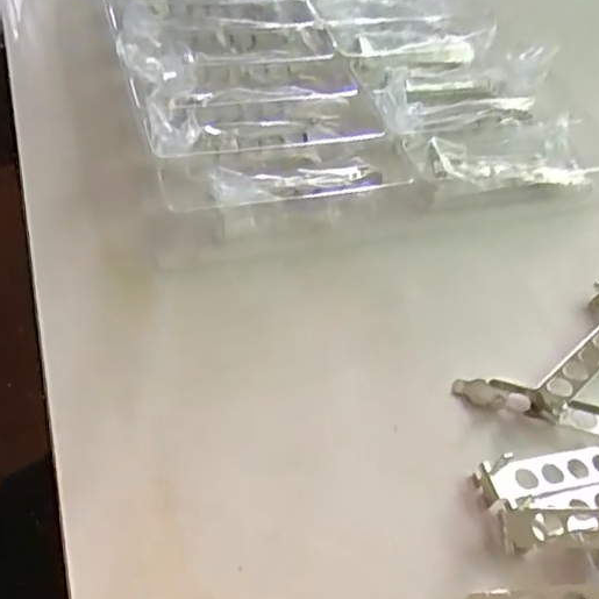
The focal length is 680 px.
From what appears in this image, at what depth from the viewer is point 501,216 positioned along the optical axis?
465 mm

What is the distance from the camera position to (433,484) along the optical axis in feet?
1.10

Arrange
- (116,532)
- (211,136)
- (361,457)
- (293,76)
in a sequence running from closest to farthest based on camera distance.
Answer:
1. (116,532)
2. (361,457)
3. (211,136)
4. (293,76)

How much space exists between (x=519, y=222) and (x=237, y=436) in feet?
0.83

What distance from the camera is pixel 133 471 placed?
323 millimetres

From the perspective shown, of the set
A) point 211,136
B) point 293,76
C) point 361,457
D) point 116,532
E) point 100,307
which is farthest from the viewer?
point 293,76

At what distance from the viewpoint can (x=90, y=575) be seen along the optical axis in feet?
0.95

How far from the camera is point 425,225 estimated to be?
17.81 inches

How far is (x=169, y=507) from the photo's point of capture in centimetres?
31.3

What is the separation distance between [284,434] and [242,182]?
160 mm

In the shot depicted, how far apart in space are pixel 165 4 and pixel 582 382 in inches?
16.28

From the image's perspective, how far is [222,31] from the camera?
0.54m

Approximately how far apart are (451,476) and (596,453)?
78 mm

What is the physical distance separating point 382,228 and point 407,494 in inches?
7.13

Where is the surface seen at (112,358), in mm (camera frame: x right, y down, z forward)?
(-102, 32, 372)

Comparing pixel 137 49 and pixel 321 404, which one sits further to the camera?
pixel 137 49

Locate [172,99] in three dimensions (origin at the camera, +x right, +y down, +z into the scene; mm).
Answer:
(-86, -136, 463)

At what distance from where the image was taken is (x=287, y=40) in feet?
1.79

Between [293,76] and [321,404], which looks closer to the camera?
[321,404]

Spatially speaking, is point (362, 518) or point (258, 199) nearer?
point (362, 518)

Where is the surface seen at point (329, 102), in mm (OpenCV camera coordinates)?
(21, -139, 478)

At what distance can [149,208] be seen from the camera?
1.399ft

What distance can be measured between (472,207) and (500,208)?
0.069 ft
